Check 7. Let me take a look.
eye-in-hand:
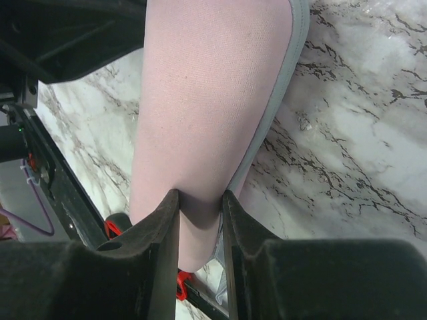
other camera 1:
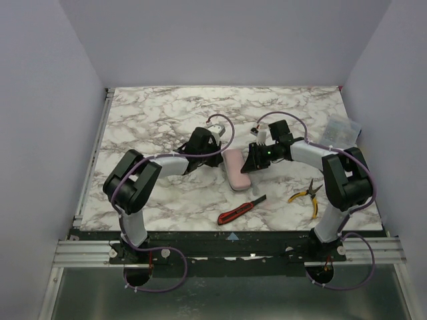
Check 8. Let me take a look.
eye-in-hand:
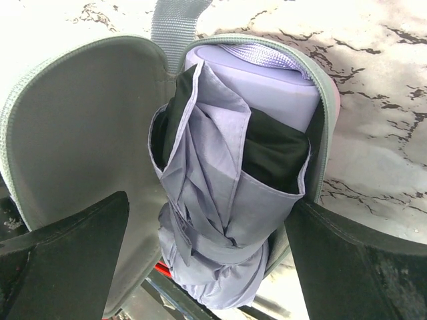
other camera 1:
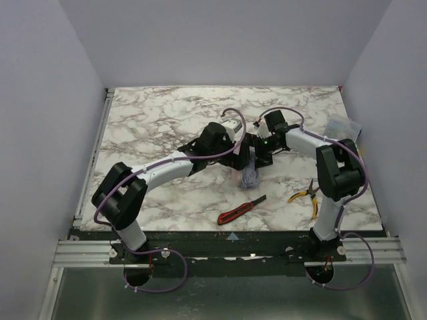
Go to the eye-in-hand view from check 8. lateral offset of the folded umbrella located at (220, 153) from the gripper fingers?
8 mm right.
